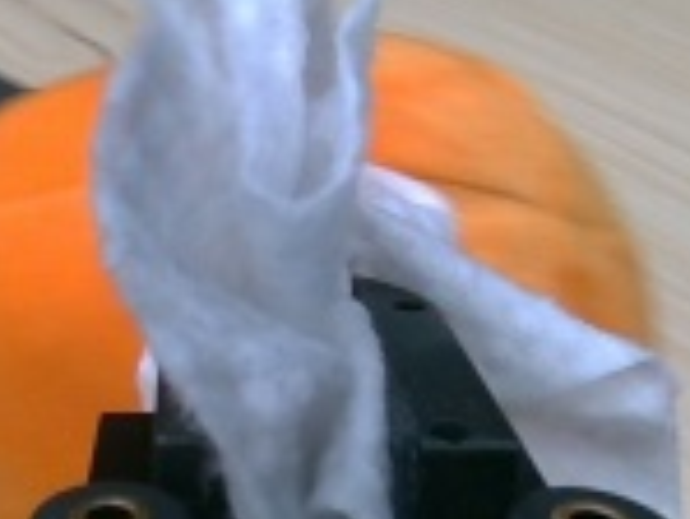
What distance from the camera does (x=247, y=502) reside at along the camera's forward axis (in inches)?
2.96

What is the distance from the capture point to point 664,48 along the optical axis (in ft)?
1.34

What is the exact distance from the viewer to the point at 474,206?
0.477 ft

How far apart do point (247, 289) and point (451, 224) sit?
0.06m

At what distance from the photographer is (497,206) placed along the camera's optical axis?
147 millimetres

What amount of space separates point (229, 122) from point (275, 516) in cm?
3.1

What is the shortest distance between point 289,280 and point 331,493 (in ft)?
0.06

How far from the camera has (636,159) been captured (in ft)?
1.15

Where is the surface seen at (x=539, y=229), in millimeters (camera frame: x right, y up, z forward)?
(27, 4, 148)

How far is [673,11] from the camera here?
0.43 m

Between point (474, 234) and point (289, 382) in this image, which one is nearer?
point (289, 382)

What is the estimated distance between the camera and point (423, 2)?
436 mm

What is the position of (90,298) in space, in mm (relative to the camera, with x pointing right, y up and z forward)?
(-29, -5, 113)

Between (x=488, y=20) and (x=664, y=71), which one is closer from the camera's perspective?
(x=664, y=71)

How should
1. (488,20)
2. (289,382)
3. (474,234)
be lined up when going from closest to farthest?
(289,382) < (474,234) < (488,20)

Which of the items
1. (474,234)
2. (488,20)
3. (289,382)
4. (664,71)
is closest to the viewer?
(289,382)

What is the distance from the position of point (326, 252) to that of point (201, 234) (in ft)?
0.03

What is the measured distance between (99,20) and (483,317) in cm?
35.0

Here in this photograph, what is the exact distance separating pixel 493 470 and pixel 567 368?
0.116ft

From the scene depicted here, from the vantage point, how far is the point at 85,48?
0.40 metres

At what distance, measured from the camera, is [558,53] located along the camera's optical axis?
1.328 ft

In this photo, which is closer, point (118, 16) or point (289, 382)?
point (289, 382)

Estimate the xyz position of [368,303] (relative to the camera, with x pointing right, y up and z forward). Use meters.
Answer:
(0.002, -0.004, 0.100)
